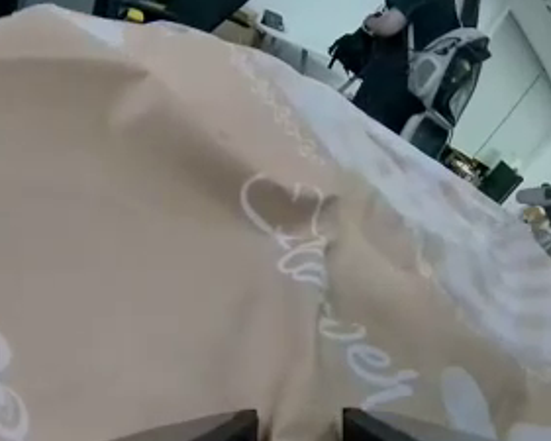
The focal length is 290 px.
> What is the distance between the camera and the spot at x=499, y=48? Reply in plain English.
Roughly 9.1 feet from the viewpoint.
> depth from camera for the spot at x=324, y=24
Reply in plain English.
Depth: 7.0 feet.
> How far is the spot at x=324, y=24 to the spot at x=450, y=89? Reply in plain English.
About 4.8 feet, straight-line.
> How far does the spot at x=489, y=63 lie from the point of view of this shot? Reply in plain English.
Somewhere near 9.6 feet.
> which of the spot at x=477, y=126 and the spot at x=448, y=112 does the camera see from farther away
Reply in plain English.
My answer is the spot at x=477, y=126.
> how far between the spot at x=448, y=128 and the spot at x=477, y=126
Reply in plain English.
~11.1 feet
